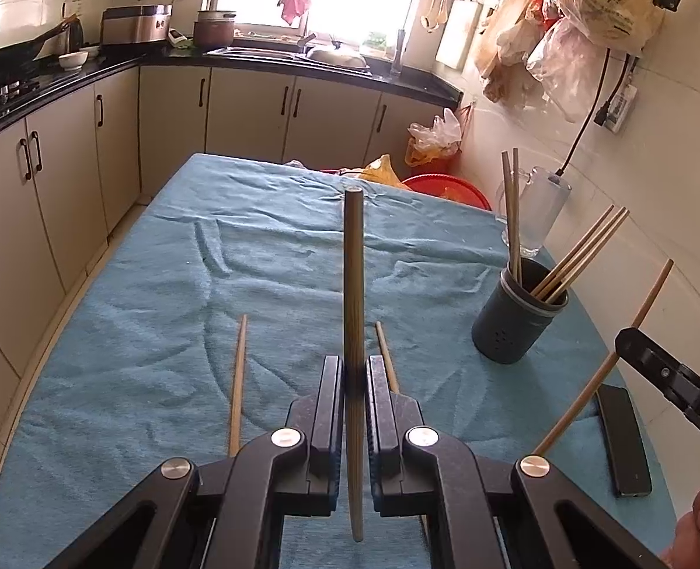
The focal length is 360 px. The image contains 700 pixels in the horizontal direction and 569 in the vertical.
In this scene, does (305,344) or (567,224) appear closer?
(305,344)

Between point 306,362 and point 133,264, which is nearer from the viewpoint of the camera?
point 306,362

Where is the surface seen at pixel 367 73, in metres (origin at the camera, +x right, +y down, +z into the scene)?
(0.075, -0.926, 1.388)

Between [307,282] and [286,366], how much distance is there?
122mm

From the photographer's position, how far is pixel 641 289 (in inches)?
19.56

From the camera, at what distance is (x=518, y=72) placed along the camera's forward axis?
878mm

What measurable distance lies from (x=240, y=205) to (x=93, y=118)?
1.030 m

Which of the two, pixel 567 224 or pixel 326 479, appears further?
pixel 567 224

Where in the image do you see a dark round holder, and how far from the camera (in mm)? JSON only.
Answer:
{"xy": [518, 320], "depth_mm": 346}

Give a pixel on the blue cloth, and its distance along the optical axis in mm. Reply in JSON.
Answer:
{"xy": [299, 235], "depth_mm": 478}

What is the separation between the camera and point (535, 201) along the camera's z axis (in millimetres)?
553

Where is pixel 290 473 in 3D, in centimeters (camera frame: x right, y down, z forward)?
(-1.3, 4.1, 7.0)

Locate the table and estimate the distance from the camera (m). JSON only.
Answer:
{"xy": [135, 293], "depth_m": 0.332}

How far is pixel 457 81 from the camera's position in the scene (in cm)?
139.6

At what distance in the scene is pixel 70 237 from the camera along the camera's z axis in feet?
3.313

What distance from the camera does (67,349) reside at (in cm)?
25.6

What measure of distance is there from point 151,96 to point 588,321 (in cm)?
174.3

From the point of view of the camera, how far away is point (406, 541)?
0.219 meters

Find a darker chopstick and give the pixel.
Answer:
[354,293]

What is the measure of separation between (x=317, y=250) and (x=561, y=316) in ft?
1.262

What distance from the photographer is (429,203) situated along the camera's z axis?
25.82 inches
